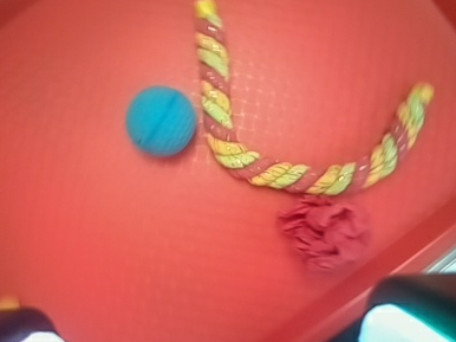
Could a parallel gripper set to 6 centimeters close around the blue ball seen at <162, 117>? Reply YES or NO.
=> YES
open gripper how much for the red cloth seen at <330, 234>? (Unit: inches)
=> Somewhere near 1.5 inches.
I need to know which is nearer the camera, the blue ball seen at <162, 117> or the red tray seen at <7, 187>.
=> Should be the blue ball.
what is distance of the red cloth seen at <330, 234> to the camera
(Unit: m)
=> The depth is 0.207 meters.
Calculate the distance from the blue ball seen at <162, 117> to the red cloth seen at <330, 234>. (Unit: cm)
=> 10.9 centimeters
